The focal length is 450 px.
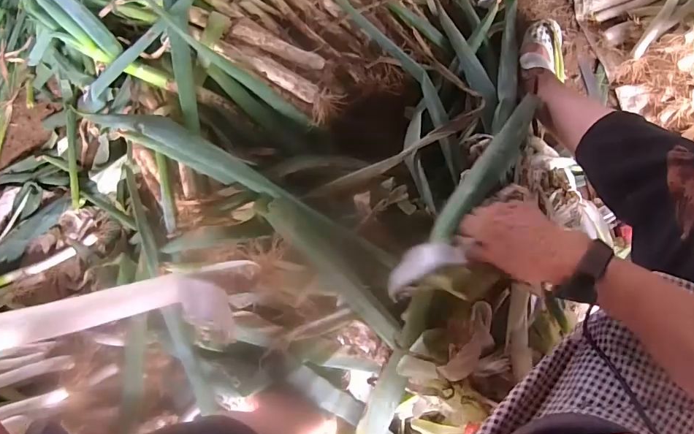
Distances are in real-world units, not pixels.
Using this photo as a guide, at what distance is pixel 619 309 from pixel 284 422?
0.46 metres

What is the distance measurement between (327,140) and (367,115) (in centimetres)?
7.1

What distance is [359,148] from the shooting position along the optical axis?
66.0 cm

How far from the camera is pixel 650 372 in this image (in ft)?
1.13

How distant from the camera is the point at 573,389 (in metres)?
0.39

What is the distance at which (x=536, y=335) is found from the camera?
556mm

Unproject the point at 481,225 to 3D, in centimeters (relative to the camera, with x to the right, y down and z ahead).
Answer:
(14.2, 0.7, 46.5)

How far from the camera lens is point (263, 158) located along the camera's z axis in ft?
2.13

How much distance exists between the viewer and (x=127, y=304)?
30.4 centimetres

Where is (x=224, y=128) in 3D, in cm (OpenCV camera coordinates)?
(-18.5, -14.0, 66.7)

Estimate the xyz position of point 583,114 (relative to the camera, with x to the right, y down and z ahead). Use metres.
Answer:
(0.346, -0.164, 0.591)

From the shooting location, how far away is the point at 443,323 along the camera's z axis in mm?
547

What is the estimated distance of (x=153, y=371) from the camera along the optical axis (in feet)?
2.25

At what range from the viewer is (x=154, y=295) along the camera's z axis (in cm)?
32.1
